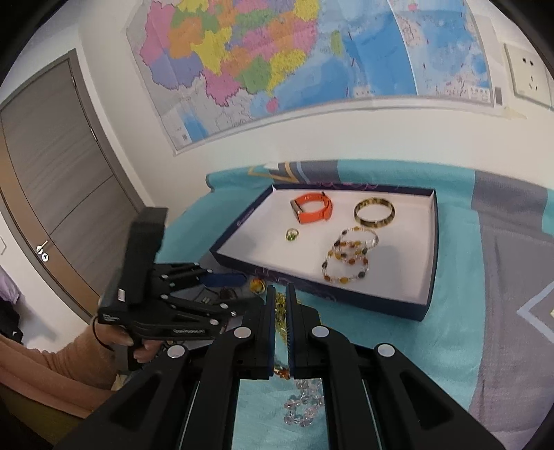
In this image, the depth of the surface at x=347, y=135 is roughly 0.334 m.
Between the surface at x=407, y=125 and the surface at x=212, y=188, the one that lies farther from the camera is the surface at x=212, y=188.
The nearer to the camera, of the surface at x=437, y=316 and the surface at x=127, y=152, is the surface at x=437, y=316.
